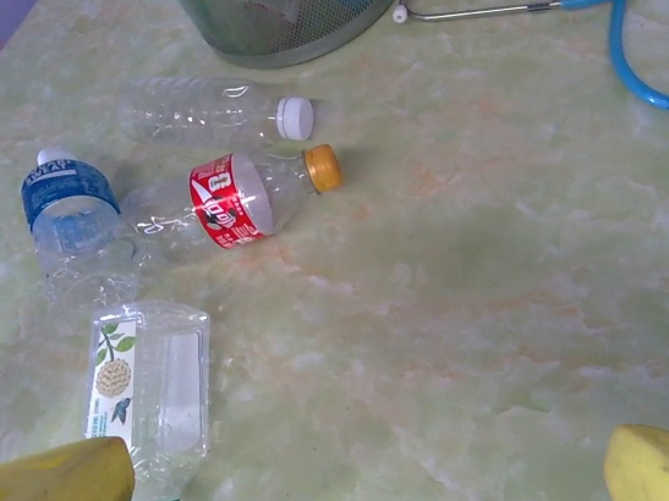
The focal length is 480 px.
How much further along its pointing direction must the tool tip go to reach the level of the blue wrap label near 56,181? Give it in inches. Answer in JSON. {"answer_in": 11.0}
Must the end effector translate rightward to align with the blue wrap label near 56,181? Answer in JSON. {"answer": false}
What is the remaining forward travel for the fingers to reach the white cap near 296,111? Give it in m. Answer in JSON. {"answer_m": 0.302}
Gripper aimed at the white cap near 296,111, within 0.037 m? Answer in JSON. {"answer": false}
